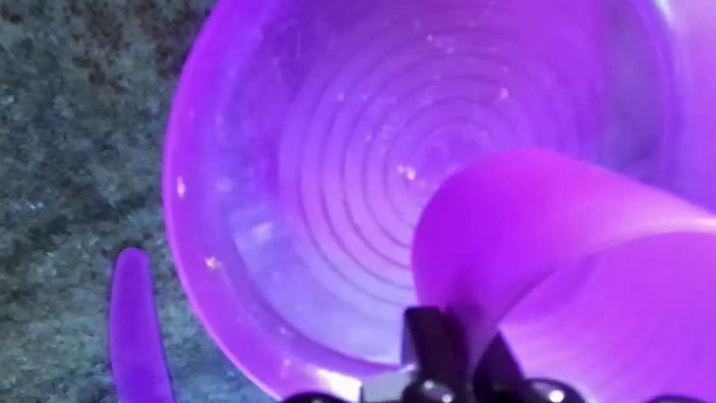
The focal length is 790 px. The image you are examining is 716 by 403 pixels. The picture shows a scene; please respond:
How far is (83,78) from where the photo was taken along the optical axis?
10.93 inches

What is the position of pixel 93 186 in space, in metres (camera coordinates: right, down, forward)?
(-0.098, -0.005, 0.289)

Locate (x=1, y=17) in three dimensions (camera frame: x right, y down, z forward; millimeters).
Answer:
(-121, -62, 267)

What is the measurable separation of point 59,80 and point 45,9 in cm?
2.4

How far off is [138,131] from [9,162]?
1.88 inches

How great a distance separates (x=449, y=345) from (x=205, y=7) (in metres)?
0.18

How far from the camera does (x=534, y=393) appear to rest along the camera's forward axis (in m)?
0.13

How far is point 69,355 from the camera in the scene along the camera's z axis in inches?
12.09

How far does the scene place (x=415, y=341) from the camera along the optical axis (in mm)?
151

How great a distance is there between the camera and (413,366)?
0.466ft

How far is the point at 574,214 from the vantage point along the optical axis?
0.515 ft

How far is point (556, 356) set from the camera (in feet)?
0.68

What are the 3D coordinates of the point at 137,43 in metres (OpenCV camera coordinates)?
(-0.077, -0.055, 0.278)

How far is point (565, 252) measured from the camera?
0.484ft

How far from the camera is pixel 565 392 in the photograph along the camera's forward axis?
128 millimetres
